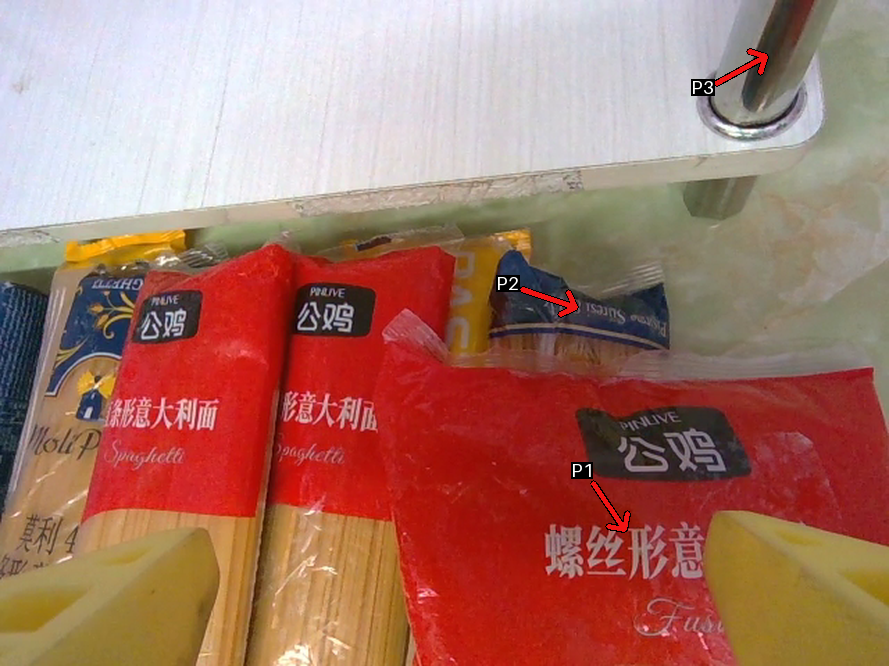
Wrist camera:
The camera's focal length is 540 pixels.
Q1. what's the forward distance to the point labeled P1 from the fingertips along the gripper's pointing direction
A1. About 1.5 inches

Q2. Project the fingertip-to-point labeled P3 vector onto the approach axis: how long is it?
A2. About 3.9 inches

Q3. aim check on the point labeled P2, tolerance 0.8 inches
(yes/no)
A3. No

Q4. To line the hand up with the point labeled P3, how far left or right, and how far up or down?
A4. Right by 3.4 inches, up by 3.1 inches

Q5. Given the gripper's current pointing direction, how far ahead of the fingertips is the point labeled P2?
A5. About 4.6 inches

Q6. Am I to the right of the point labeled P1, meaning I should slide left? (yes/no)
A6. No

